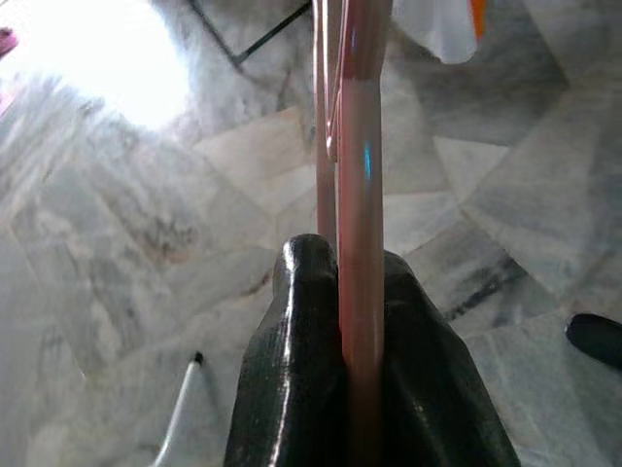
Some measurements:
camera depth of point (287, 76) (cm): 114.2
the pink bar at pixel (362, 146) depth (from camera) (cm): 6.0
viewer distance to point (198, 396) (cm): 85.2
